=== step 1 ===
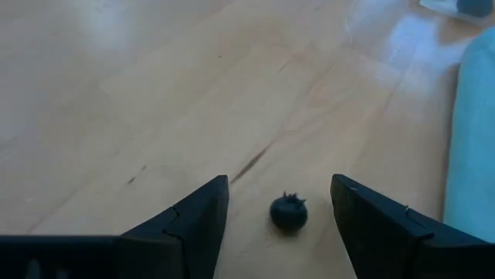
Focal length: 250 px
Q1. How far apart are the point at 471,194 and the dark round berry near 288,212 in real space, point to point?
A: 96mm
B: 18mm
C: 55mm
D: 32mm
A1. A: 96mm

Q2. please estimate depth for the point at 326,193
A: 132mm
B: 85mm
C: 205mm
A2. A: 132mm

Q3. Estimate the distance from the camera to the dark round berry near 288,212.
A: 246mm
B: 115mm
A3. B: 115mm

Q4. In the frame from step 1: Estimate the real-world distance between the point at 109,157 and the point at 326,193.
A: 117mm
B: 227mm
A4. A: 117mm

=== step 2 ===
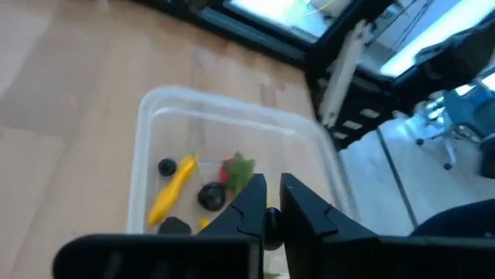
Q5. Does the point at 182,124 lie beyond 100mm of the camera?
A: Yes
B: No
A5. A: Yes

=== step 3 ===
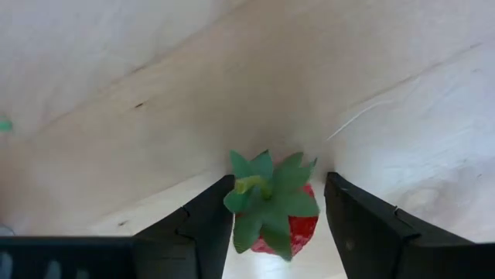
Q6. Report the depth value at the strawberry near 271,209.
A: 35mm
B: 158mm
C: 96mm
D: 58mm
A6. C: 96mm

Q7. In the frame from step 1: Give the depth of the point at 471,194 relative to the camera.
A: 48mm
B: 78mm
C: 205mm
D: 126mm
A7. D: 126mm

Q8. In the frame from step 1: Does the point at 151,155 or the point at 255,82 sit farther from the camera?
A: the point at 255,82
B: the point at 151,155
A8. A: the point at 255,82

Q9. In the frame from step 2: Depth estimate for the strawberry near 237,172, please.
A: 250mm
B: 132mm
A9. A: 250mm

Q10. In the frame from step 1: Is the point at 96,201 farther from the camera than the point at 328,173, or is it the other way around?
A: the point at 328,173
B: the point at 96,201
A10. A: the point at 328,173

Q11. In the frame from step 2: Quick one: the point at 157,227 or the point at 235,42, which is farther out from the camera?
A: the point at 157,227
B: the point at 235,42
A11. B: the point at 235,42

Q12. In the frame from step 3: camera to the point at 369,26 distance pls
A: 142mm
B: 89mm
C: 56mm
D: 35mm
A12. B: 89mm

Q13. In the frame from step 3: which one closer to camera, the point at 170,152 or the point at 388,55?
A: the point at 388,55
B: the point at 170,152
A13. A: the point at 388,55

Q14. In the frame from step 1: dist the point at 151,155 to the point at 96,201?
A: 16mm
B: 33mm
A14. B: 33mm

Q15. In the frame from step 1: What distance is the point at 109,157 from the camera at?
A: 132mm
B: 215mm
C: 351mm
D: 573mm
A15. A: 132mm

